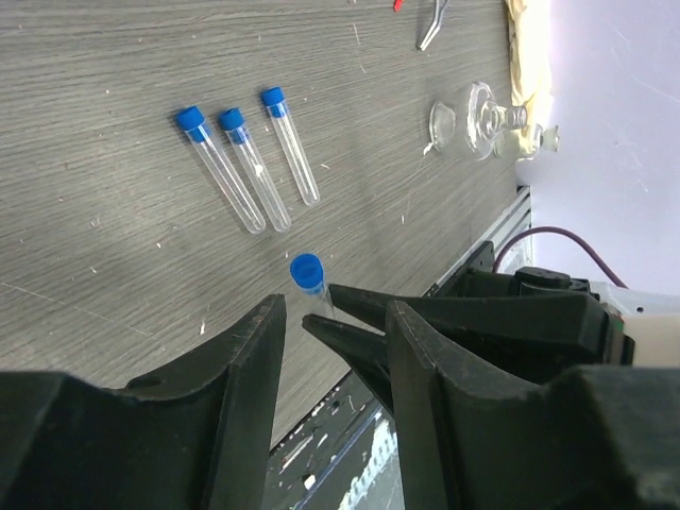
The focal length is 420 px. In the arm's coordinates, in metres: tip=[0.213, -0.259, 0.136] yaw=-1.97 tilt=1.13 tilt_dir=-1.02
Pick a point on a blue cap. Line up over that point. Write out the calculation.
Blue cap: pixel (305, 266)
Where the gripper would land: (161, 278)
Error right in the image ≈ 0.009 m
Error up in the image ≈ 0.012 m
Image right, in the arm's axes = (cos(yaw), sin(yaw)) = (cos(-1.97), sin(-1.97)) = (-0.389, -0.921)
Image up, in the arm's axes = (-sin(yaw), cos(yaw)) = (0.921, -0.389)
Move = error right · image right + error up · image up = 0.009 · (-0.389, -0.921) + 0.012 · (0.921, -0.389) = (0.008, -0.013) m
Target = tip + move = (0.213, -0.259) + (0.008, -0.013) = (0.221, -0.272) m
Distance to move = √(0.008² + (-0.013)²) = 0.015 m
Lined up before moving (within 0.02 m)? 0.015 < 0.02, so yes
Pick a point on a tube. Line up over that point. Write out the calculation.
Tube: pixel (232, 121)
Where the gripper would land: (161, 278)
Error right in the image ≈ 0.036 m
Error up in the image ≈ 0.089 m
Image right, in the arm's axes = (cos(yaw), sin(yaw)) = (cos(-1.97), sin(-1.97)) = (-0.389, -0.921)
Image up, in the arm's axes = (-sin(yaw), cos(yaw)) = (0.921, -0.389)
Move = error right · image right + error up · image up = 0.036 · (-0.389, -0.921) + 0.089 · (0.921, -0.389) = (0.068, -0.068) m
Target = tip + move = (0.213, -0.259) + (0.068, -0.068) = (0.281, -0.327) m
Distance to move = √(0.068² + (-0.068)²) = 0.096 m
Lined up before moving (within 0.02 m)? 0.096 ≥ 0.02, so no
